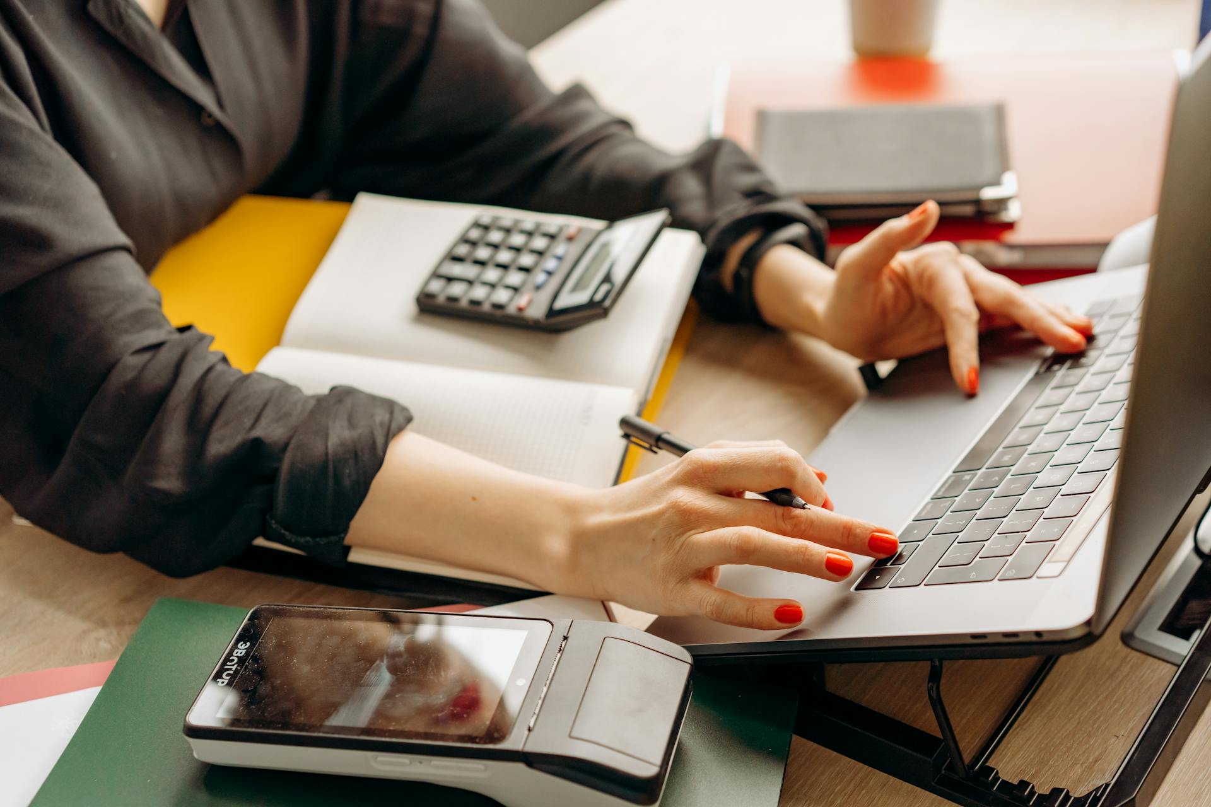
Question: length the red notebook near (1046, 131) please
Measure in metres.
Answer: 0.298 metres

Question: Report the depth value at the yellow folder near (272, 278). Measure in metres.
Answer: 0.912 metres

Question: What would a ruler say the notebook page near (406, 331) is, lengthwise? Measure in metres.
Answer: 0.212 metres

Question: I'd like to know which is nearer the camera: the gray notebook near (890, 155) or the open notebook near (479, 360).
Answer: the open notebook

